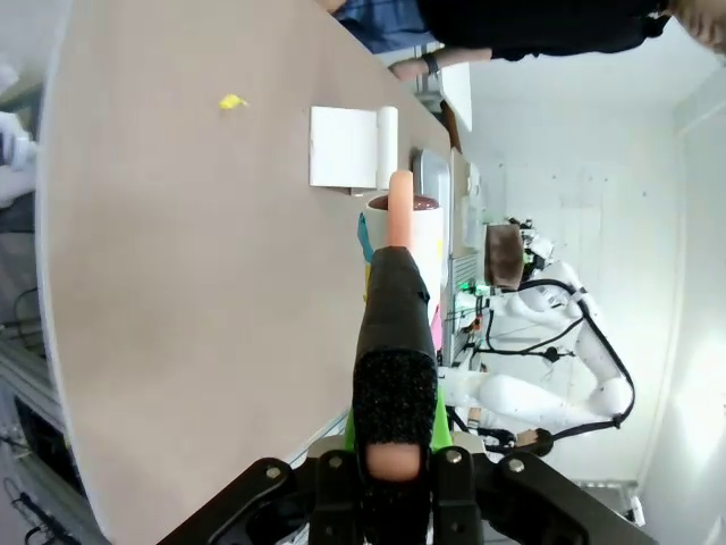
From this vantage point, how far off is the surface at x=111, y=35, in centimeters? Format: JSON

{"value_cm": 22.5}

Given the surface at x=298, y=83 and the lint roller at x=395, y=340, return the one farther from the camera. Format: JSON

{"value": "surface at x=298, y=83"}

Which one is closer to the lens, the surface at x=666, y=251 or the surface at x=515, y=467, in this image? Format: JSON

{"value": "surface at x=515, y=467"}

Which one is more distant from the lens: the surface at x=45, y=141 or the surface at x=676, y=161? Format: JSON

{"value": "surface at x=676, y=161"}

